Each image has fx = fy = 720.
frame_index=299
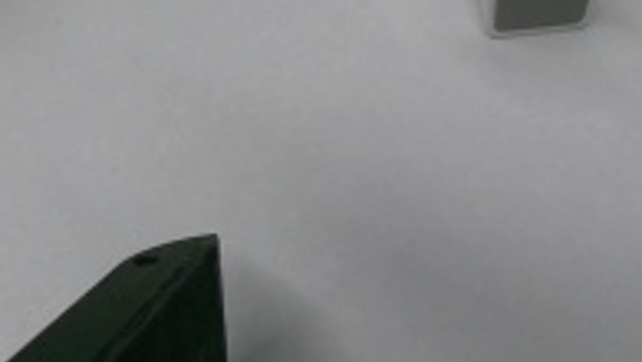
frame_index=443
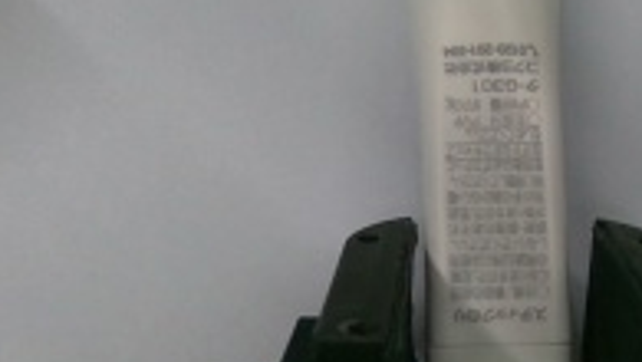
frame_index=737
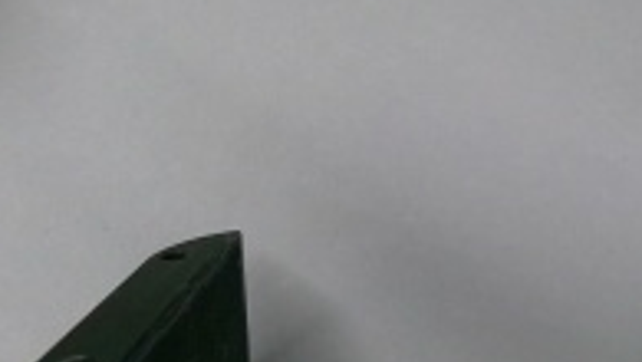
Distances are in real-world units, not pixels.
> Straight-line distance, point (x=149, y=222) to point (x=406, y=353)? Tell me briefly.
Somewhere around 48 mm.
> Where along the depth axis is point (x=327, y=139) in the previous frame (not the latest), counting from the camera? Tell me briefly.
Approximately 125 mm.
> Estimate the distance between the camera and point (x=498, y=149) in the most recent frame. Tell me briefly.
About 120 mm.
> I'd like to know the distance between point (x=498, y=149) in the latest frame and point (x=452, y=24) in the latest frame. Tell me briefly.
It's about 30 mm.
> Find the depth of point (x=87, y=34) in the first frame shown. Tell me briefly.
Close to 143 mm.
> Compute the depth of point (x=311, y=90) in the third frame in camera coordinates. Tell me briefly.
Point (x=311, y=90) in the third frame sits about 132 mm away.
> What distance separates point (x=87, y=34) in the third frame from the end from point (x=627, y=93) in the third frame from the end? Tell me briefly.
About 100 mm apart.
